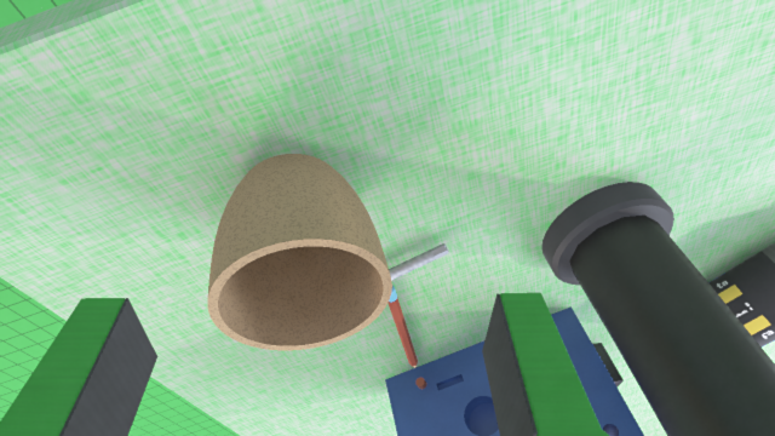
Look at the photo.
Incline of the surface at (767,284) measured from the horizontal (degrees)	84 deg
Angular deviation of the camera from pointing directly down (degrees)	46 deg
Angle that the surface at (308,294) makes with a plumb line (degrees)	6 deg
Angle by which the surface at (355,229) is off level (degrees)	89 deg
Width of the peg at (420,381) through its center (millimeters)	8 mm
